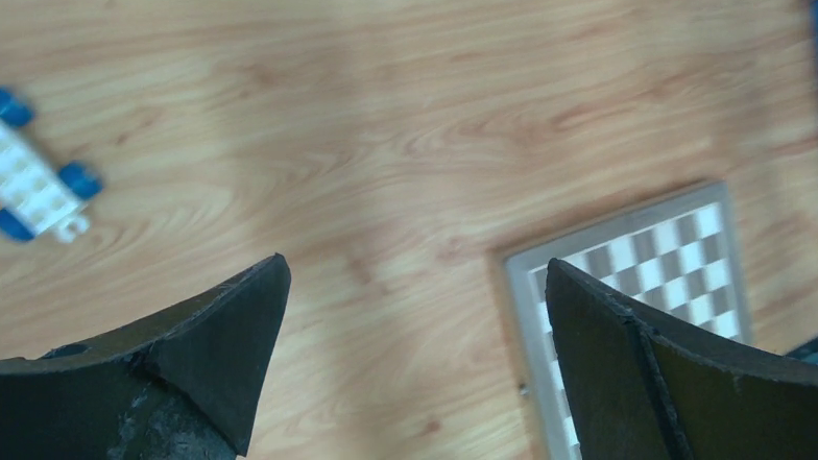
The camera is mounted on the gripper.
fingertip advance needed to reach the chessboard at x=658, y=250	7 in
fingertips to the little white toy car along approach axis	5 in
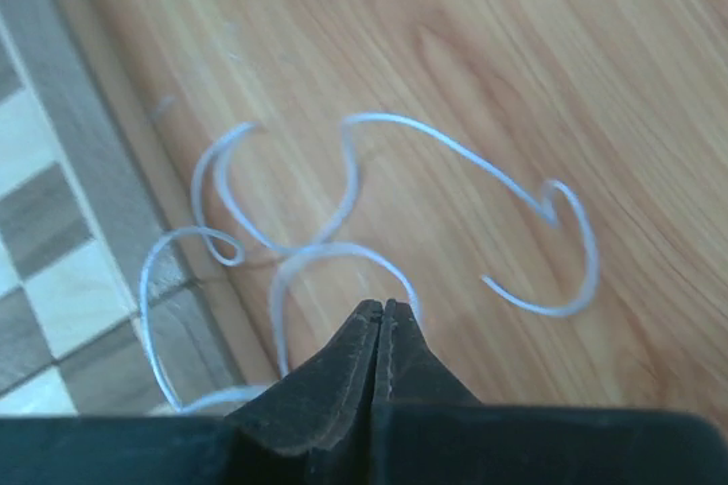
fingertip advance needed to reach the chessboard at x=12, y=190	2 in
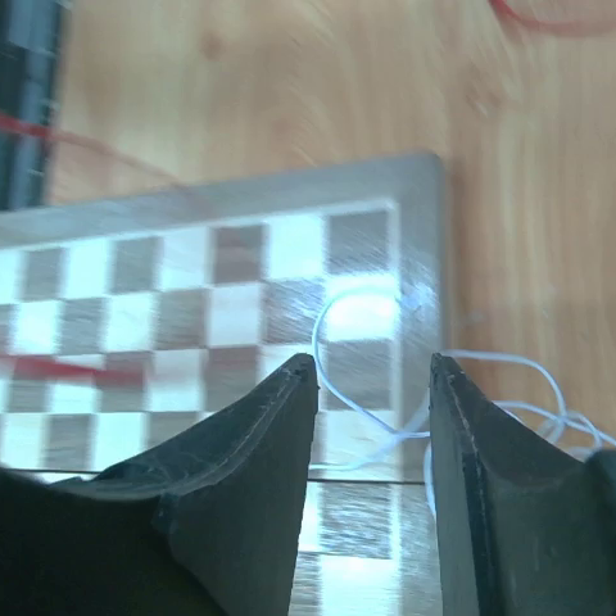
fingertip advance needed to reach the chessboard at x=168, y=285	4 in
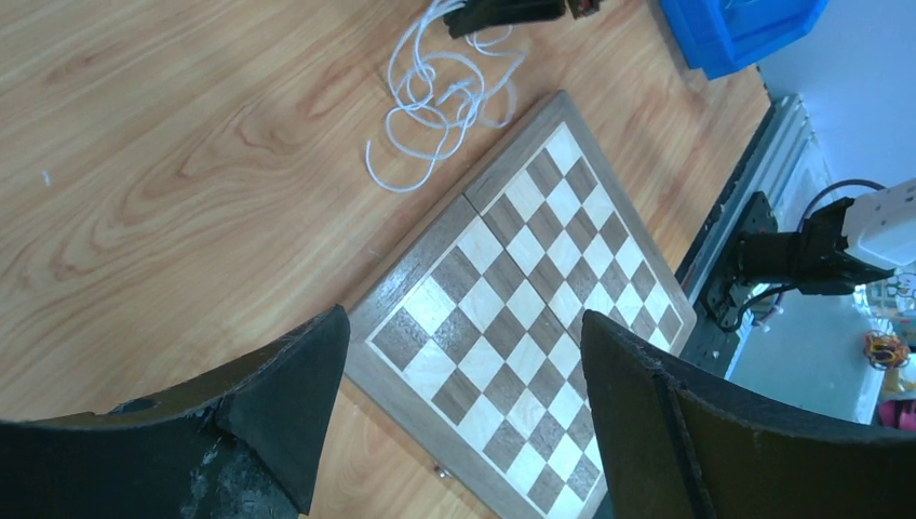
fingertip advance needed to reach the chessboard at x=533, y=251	6 in
